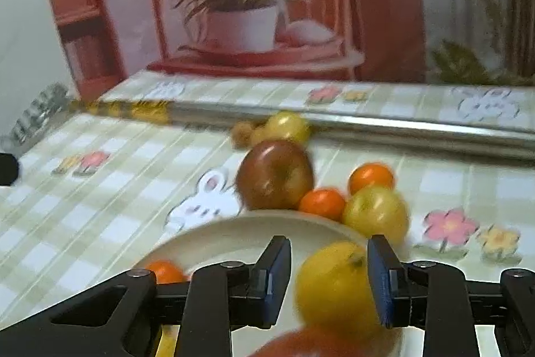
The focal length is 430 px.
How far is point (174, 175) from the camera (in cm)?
43.0
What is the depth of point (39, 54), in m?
1.189
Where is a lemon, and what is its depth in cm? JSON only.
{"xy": [333, 286], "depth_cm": 21.3}
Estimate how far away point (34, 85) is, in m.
1.226
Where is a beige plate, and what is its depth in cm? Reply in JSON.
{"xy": [240, 239], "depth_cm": 31.9}
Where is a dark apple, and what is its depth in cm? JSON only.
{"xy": [275, 177], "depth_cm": 32.8}
